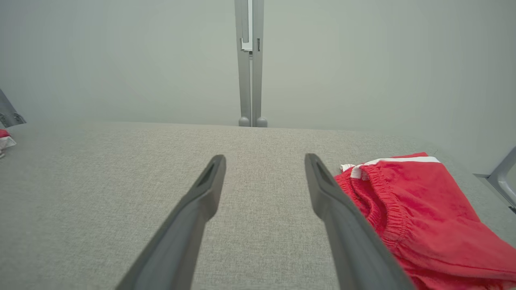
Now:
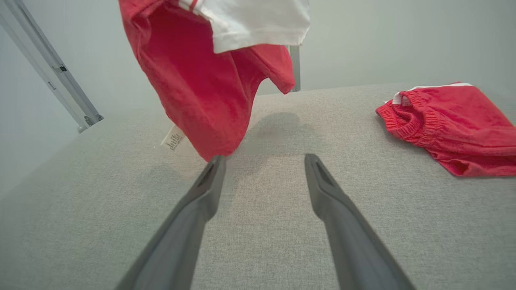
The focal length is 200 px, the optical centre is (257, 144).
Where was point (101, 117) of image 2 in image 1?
[20, 117]
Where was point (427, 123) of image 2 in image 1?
[390, 225]
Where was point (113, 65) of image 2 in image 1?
[38, 57]
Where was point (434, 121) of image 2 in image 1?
[399, 222]
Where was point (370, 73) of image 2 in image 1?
[332, 110]
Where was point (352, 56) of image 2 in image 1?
[315, 90]
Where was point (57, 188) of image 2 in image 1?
out of view
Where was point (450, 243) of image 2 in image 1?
out of view
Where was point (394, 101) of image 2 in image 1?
[353, 174]
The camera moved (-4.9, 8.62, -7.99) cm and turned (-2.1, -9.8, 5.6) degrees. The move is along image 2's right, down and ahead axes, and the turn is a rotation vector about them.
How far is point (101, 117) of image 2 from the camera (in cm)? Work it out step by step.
Match in image 1: (20, 117)
Lens distortion: too large to triangulate
Depth by eye ≈ 103.6 cm
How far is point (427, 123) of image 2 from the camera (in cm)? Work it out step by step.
Match in image 1: (390, 225)
Lens distortion: small
Without the rotation = (390, 225) rotated by (2.1, 9.8, -5.6) degrees = (452, 211)
Shift in y = 211 - 123 = 88 px
Pixels from centre = 211 - 144 = 67 px
Depth = (focal length · move down - pixels from centre · move ahead) / shift = (200 · 8.62 - 67 · (-7.99)) / 88 = (1724 - (-535.33)) / 88 = 2259.33 / 88 = 25.7 cm
